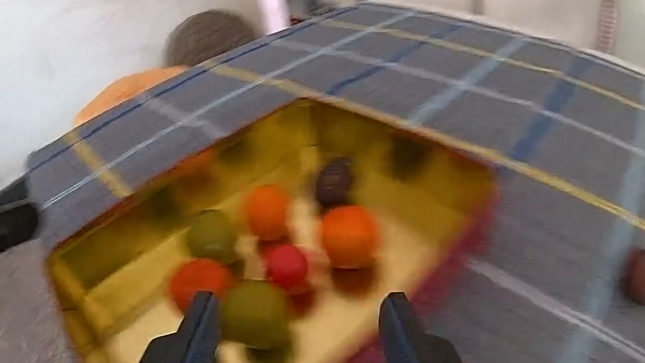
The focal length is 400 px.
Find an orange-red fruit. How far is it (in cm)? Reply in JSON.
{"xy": [202, 274], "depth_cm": 21.4}
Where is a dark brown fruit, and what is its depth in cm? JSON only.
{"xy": [642, 280], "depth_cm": 16.7}
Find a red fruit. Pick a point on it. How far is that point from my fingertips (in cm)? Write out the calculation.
Where the fingertips would meet: pixel (302, 310), depth ≈ 12.9 cm
Red fruit: pixel (285, 263), depth ≈ 21.8 cm
Ahead = object depth - fingertip depth = 21.8 - 12.9 = 8.9 cm
Right of the fingertips ≈ -0.9 cm
Down from the fingertips ≈ -0.2 cm
Straight-line distance = √(ahead² + right² + down²) = √(8.9² + (-0.9)² + (-0.2)²) = 8.9 cm
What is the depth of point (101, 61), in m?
1.45
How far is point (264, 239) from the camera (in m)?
0.26
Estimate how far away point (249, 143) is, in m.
0.30
